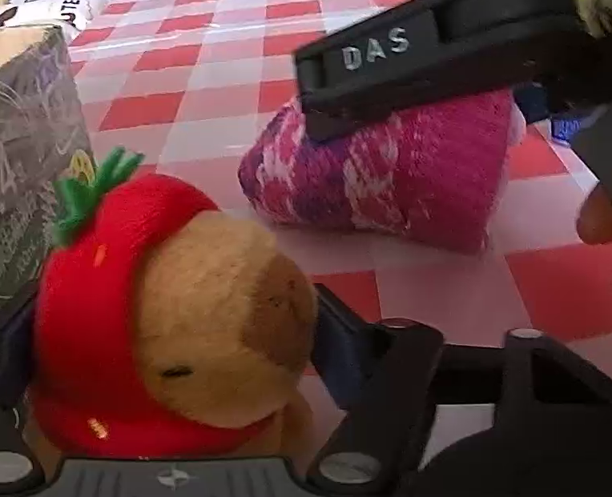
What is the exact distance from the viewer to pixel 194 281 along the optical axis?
0.109 m

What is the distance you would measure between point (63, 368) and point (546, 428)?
8.4 centimetres

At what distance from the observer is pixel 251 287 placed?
11.2 cm

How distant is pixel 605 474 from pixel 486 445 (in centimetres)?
1.7

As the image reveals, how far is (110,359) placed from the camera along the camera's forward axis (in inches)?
4.15

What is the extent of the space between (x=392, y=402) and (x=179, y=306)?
46 mm

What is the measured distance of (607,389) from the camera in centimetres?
8.2

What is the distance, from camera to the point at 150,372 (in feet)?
0.353

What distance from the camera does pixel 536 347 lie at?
95mm

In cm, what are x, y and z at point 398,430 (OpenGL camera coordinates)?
(1.3, -2.4, -7.5)

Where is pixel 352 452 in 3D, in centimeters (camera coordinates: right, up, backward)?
(0.7, -2.5, -7.0)

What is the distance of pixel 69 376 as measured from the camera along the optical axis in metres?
0.106

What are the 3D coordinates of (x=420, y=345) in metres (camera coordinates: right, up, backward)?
(0.020, -0.017, -0.100)

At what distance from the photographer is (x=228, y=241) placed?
0.379 ft

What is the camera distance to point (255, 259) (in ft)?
0.379

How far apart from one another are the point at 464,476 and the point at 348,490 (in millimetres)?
14
